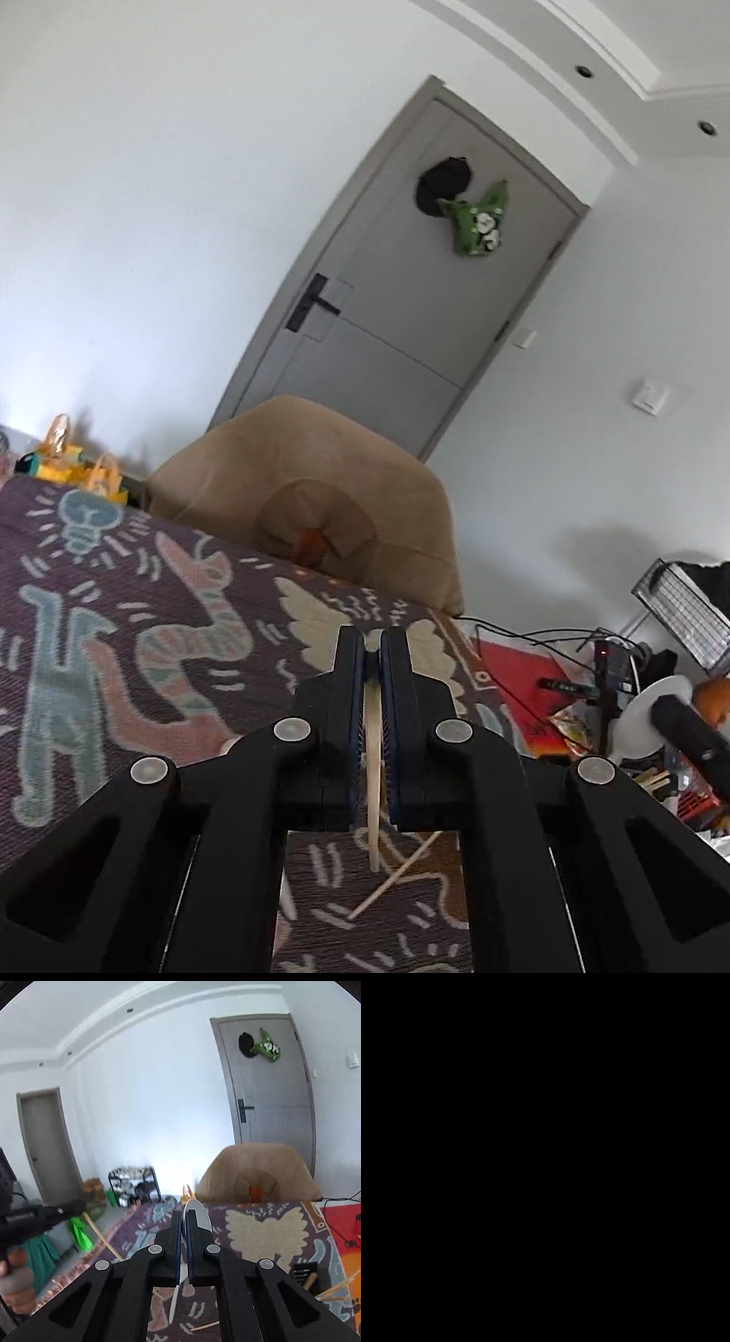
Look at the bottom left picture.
The distance from the camera to the spot at pixel (134, 1092) minus the distance to the blanket at (263, 1231) comes out to 5 feet.
The spot at pixel (63, 1104) lies at roughly 7 feet from the camera.
A straight line from the spot at pixel (200, 1044) to the blanket at (263, 1231) would be 6 feet long.
In camera coordinates, the spot at pixel (200, 1044) has a depth of 5 feet.
For the spot at pixel (192, 1270) versus the spot at pixel (312, 1152), closer to the camera is the spot at pixel (192, 1270).
